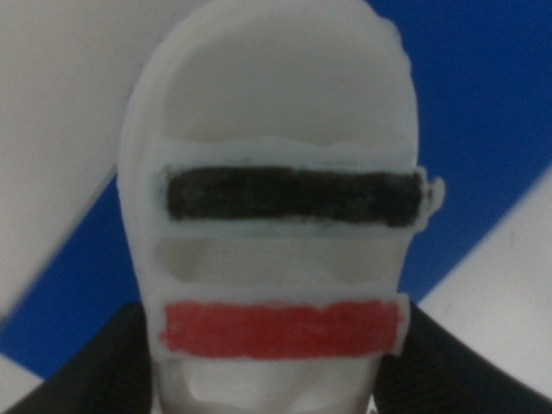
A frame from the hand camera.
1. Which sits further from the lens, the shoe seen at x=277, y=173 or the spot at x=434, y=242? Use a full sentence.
From the camera's viewpoint, the farther of the spot at x=434, y=242 and the shoe seen at x=277, y=173 is the spot at x=434, y=242.
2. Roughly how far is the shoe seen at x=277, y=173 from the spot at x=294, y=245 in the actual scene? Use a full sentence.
The straight-line distance between the shoe seen at x=277, y=173 and the spot at x=294, y=245 is 14 mm.
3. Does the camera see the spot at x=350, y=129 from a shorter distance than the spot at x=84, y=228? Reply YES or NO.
YES
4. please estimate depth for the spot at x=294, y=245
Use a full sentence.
Relative to the camera, the spot at x=294, y=245 sits at a depth of 93 mm.
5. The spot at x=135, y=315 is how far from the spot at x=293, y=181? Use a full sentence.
A straight line from the spot at x=293, y=181 to the spot at x=135, y=315 would be 46 mm long.
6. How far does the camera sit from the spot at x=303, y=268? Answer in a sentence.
The distance from the camera to the spot at x=303, y=268 comes out to 93 mm.
